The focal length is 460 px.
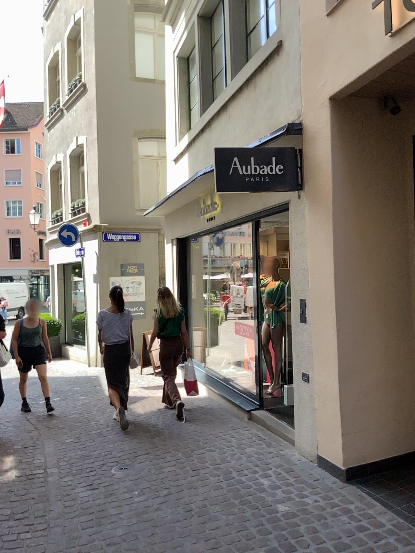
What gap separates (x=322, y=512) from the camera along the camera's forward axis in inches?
116

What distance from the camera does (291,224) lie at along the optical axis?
12.9ft

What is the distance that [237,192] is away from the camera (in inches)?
154

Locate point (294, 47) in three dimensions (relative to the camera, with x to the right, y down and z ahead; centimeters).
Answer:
(75, -198, 401)

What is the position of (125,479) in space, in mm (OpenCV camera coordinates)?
(-670, 1653, 3709)

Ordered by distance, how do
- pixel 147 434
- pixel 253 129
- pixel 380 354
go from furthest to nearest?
pixel 147 434 > pixel 253 129 > pixel 380 354

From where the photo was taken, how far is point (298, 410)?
405 centimetres

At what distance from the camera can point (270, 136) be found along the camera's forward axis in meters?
3.90

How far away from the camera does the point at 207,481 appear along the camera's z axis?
11.7 feet

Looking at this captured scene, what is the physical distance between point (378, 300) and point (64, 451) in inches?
127

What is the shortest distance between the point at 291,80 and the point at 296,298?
191cm

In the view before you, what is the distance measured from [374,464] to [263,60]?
3.57m

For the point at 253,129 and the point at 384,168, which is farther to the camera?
the point at 253,129

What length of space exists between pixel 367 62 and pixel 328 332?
1.95m

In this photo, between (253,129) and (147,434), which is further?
(147,434)

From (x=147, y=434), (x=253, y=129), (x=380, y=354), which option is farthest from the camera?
(x=147, y=434)

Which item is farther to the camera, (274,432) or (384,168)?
(274,432)

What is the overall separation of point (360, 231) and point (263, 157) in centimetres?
101

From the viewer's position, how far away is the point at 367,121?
357cm

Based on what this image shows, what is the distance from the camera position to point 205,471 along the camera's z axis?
3.79 m

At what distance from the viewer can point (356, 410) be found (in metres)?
3.50

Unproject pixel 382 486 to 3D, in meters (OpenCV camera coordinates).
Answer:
(1.23, 1.49, 3.24)

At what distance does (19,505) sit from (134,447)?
1.32 metres
